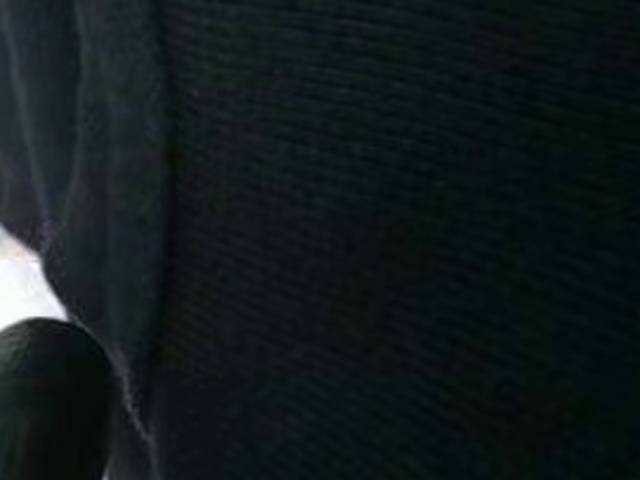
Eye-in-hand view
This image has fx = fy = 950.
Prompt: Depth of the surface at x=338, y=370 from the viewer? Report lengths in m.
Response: 0.074 m.

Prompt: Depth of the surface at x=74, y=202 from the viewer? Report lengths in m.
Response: 0.089 m.

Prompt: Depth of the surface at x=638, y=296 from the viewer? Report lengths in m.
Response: 0.066 m.

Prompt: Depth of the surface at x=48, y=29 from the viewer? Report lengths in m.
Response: 0.093 m.

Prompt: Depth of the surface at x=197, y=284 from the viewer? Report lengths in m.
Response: 0.079 m.

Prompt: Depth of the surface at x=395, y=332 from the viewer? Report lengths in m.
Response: 0.071 m.

